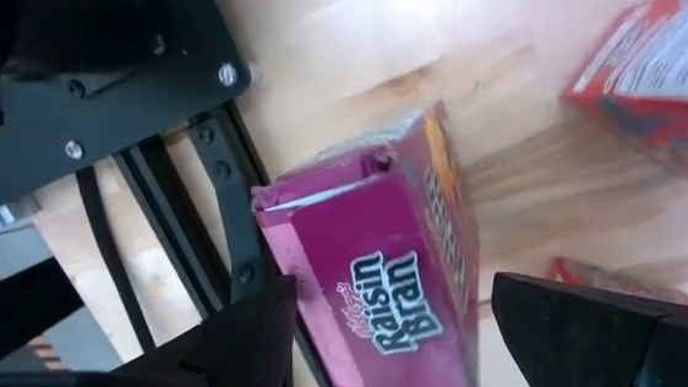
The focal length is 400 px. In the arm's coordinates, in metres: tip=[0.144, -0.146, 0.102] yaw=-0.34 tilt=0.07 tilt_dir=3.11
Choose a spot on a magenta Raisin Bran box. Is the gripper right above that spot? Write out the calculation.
Magenta Raisin Bran box: at (386, 265)
Spot straight below the gripper: (393, 293)
Offset right in the image: about -0.003 m
Offset up in the image: about 0.014 m
Image right, in the arm's axes = (cos(yaw), sin(yaw)) = (cos(-0.34), sin(-0.34)) = (0.943, -0.333)
Image up, in the arm's axes = (-sin(yaw), cos(yaw)) = (0.333, 0.943)
Move = offset right * image right + offset up * image up = -0.003 * (0.943, -0.333) + 0.014 * (0.333, 0.943) = (0.002, 0.014) m
Target = tip + move = (0.144, -0.146) + (0.002, 0.014) = (0.146, -0.132) m
Length of the move = sqrt(0.002^2 + 0.014^2) = 0.014 m
Lined up (within 0.02 m)? 0.014 < 0.02, so yes
